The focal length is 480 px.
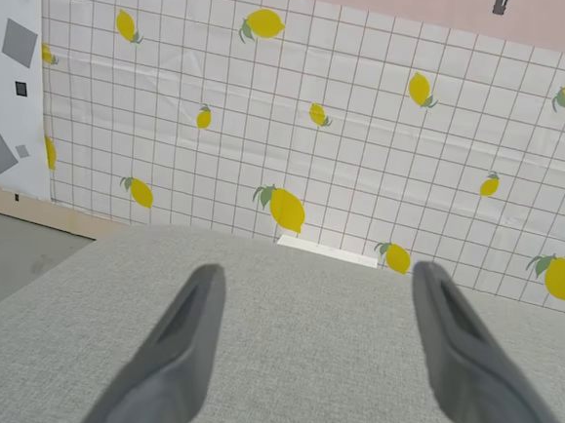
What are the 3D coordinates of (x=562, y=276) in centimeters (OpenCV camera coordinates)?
(57.2, 13.0, 93.8)

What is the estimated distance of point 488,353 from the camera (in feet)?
0.25

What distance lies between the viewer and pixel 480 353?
0.08 m

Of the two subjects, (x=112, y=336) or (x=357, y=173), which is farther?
(x=357, y=173)

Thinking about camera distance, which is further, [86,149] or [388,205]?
[86,149]

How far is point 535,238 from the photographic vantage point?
92.8cm

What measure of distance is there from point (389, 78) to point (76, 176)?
74.4cm

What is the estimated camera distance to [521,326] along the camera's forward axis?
1.399 ft

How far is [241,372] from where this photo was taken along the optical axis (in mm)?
315

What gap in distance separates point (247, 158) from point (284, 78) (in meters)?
0.18

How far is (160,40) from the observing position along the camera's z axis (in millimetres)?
976

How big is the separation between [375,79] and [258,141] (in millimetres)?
265

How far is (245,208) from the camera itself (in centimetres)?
105.7

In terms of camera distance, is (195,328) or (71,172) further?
(71,172)

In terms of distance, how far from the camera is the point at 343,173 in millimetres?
979

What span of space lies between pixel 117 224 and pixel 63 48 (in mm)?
394

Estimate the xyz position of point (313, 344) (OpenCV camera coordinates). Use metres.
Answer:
(0.023, 0.099, 0.351)

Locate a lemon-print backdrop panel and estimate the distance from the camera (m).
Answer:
[340, 135], 0.955 m
